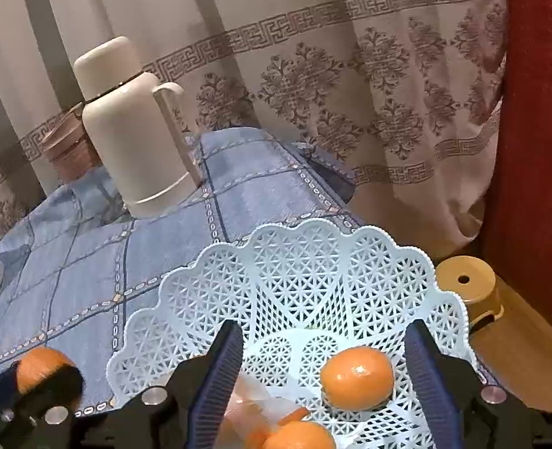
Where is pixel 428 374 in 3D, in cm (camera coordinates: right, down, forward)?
(4.0, 4.0, 8.1)

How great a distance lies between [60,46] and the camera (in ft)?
1.710

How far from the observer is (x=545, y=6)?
532 mm

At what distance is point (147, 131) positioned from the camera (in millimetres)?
422

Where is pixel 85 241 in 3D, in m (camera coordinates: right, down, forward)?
(-0.294, 0.022, 0.484)

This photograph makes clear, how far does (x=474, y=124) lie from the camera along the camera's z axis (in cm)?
77.2

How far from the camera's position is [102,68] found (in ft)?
1.223

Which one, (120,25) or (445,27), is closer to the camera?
(120,25)

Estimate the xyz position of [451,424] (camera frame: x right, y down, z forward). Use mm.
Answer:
(38, 44, 61)

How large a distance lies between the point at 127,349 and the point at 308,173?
12.35 inches

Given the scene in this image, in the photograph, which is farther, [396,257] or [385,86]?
[385,86]

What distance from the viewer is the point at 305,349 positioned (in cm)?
23.0

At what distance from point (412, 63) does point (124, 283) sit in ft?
2.196

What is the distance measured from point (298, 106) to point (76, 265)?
0.460 m

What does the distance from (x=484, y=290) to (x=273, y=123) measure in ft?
2.397

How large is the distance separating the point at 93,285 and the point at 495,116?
3.262 ft

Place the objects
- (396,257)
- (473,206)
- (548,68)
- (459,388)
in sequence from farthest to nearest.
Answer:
(473,206) → (548,68) → (396,257) → (459,388)

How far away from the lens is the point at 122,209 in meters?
0.528

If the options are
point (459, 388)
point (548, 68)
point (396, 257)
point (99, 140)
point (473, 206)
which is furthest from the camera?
point (473, 206)

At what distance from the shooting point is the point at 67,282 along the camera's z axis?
40.2cm

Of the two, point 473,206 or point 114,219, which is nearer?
point 114,219

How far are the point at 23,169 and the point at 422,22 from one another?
0.912m

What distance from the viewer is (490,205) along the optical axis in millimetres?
951
